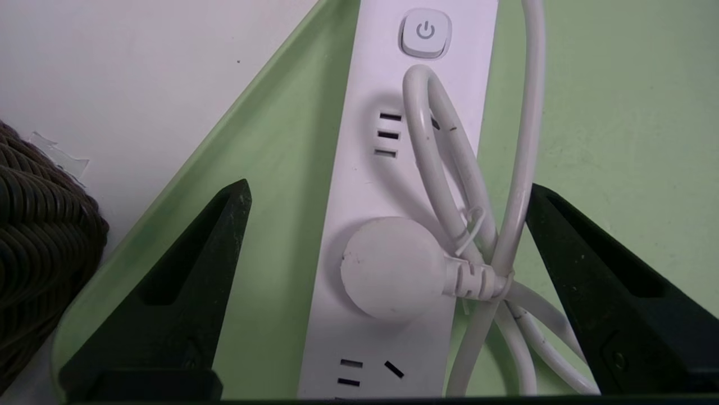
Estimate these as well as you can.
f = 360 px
The front-to-back separation from the dark brown woven wicker basket @ [45, 241] back to the pale green tray @ [629, 113] is 3.6 centimeters.
The distance of the long white plastic power strip @ [349, 197] from the surface at [524, 212] is about 5.9 centimeters.
The estimated depth of the long white plastic power strip @ [349, 197] from the camera is 12.6 centimeters.
The estimated depth of the round white plug @ [392, 268] from the camera is 11.0 centimeters.
A string stretched from the pale green tray @ [629, 113] to the dark brown woven wicker basket @ [45, 241] would measure 22.7 centimeters.
The distance from the camera to the surface at [524, 212] is 11.9 centimeters.
